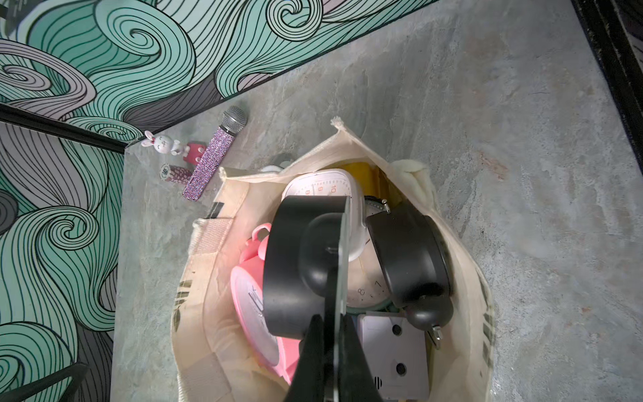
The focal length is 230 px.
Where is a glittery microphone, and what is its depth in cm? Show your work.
Location: (235, 120)
Endpoints: (192, 200), (239, 108)
Apparent size = √((239 - 192)² + (200 - 108)²) = 103 px
Real size ≈ 24.7 cm
Distance from the camera = focal length · real size / apparent size = 230 · 24.7 / 103 = 55.2 cm
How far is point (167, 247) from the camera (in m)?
0.582
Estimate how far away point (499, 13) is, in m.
0.378
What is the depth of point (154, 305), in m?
0.574
